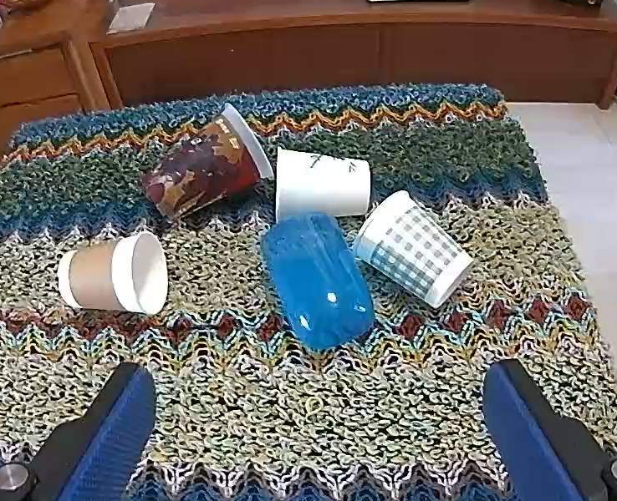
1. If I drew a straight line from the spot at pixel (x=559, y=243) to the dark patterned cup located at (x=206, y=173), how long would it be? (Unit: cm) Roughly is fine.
35cm
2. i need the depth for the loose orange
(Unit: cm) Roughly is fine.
loose orange not found
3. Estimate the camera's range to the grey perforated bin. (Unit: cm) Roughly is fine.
no grey perforated bin visible
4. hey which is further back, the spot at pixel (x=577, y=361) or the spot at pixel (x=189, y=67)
the spot at pixel (x=189, y=67)
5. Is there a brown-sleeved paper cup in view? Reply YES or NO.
YES
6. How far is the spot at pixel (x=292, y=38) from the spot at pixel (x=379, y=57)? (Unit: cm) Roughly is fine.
27cm
